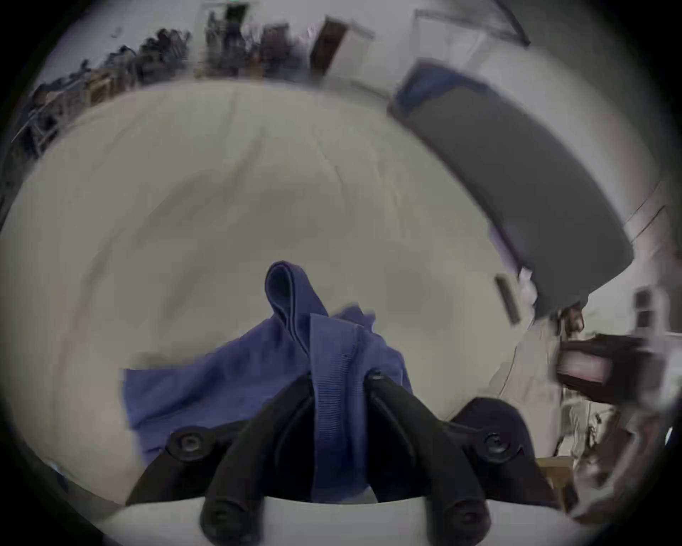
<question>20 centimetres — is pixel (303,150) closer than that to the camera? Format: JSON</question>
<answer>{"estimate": false}</answer>
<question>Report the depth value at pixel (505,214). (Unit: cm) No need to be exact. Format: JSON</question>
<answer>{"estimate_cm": 60}</answer>
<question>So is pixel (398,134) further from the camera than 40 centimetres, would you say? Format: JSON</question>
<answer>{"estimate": true}</answer>
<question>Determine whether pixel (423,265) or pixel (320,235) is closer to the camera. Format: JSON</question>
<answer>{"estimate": "pixel (320,235)"}</answer>
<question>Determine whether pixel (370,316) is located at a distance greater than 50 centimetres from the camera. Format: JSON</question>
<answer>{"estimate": false}</answer>
